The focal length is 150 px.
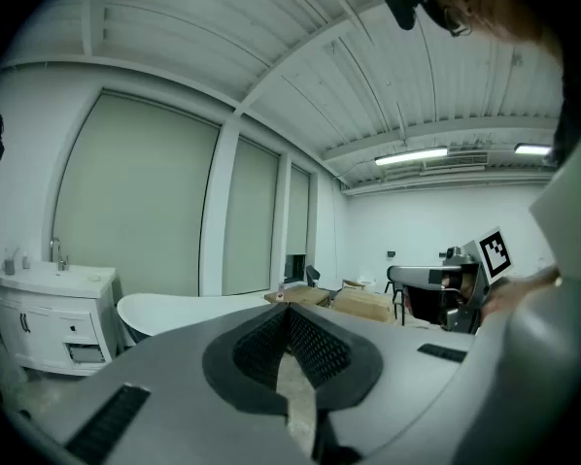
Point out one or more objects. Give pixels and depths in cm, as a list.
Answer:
- tub (187, 314): 98.2 cm

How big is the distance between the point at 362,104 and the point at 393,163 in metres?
1.721

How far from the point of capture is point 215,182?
57.84 inches

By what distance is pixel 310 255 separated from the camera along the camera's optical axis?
2862 millimetres

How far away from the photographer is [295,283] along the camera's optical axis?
259.4 cm

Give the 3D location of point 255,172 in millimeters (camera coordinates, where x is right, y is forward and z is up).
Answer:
(-519, 2028, 889)

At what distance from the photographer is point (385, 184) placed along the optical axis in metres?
2.837

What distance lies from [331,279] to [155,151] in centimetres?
376.8

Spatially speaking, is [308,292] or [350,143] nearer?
[308,292]

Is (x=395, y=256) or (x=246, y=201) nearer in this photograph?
(x=246, y=201)

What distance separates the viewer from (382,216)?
3297 mm

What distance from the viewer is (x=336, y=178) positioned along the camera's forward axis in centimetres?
341.6

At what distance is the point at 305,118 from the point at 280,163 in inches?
32.03

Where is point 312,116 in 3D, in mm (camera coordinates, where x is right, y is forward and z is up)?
(331, 1786, 1697)

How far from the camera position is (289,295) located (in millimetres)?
1770

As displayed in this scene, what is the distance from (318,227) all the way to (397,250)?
6.703ft

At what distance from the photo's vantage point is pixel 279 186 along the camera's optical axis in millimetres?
2281

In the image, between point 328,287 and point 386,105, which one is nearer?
point 386,105
